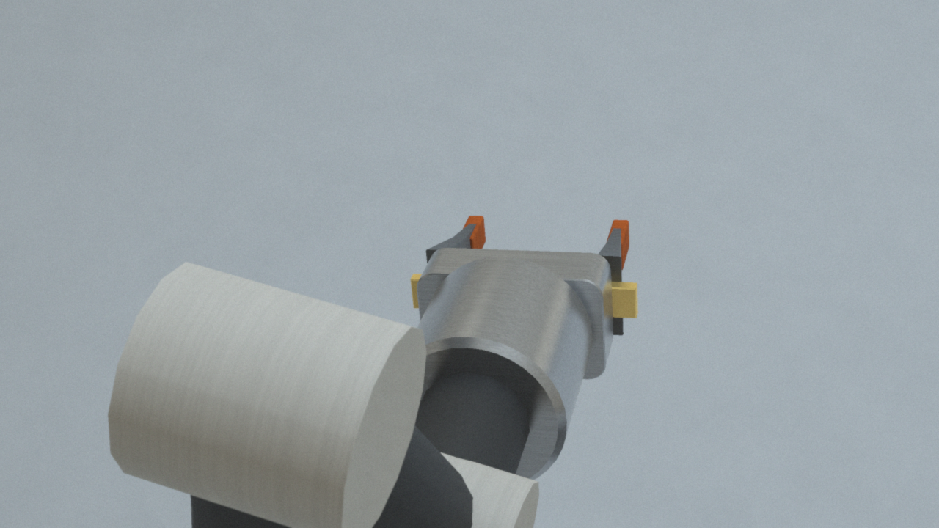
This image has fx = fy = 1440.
<question>Compute the depth of pixel x=97, y=185 in camera coordinates.</question>
<answer>~1229 millimetres</answer>
<question>From the camera, how far is pixel x=846, y=261?</question>
<answer>~1190 millimetres</answer>
<question>What is the distance between the camera and pixel x=818, y=180?</question>
<answer>~1256 millimetres</answer>
<question>Pixel x=240, y=246 vs pixel x=368, y=44: is the first one farther from the camera?</question>
<answer>No</answer>
<question>More than 500 millimetres between the camera and pixel x=362, y=297?</question>
<answer>Yes</answer>
<question>I need the actual distance from pixel x=240, y=246 to pixel x=362, y=297, not the on-screen one.</question>
<answer>~116 millimetres</answer>
<question>the depth at pixel x=641, y=348?</question>
<answer>~1120 millimetres</answer>
